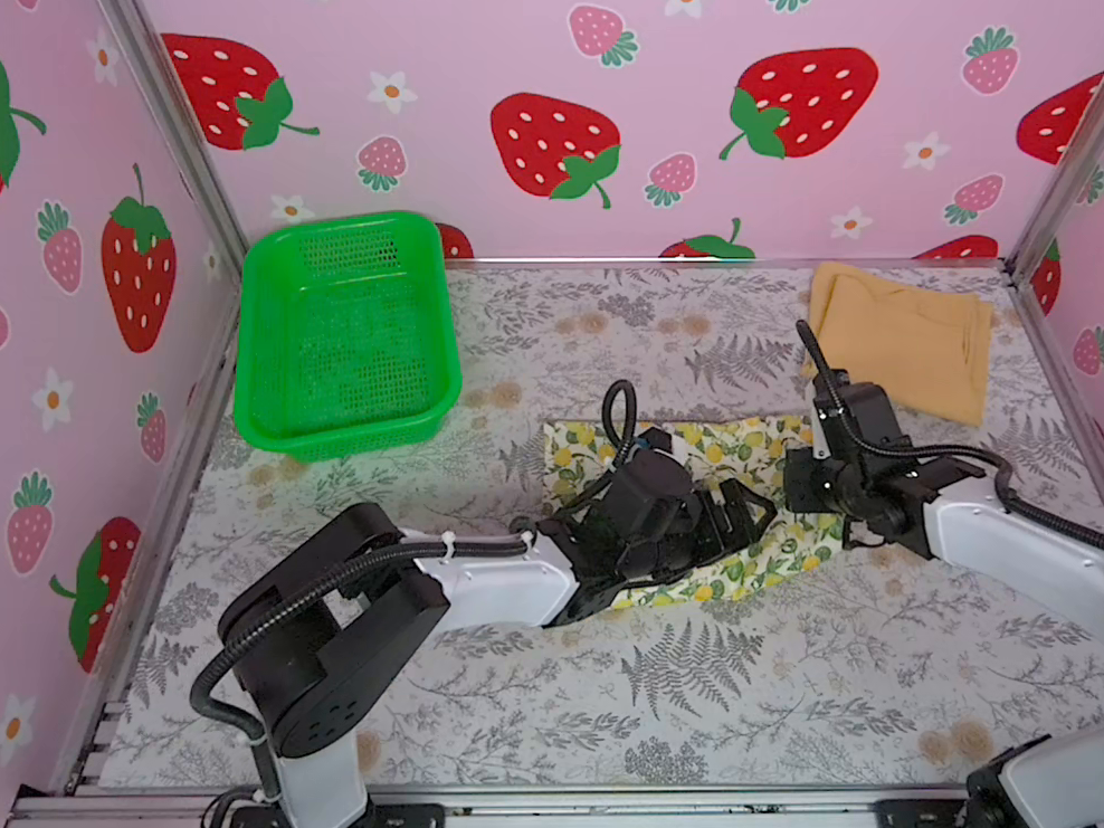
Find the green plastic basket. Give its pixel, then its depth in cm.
(346, 345), 113.8 cm
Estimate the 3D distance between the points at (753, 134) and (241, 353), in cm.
72.7
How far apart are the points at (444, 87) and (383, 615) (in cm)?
76.2
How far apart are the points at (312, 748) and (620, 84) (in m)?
0.826
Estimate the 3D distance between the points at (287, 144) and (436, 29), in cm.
27.8
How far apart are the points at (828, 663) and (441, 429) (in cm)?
53.0
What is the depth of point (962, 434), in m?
1.056
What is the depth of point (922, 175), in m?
1.160
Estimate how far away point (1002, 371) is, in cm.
111.7
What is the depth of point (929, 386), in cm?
108.2
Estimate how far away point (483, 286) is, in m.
1.225
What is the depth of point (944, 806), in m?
0.775
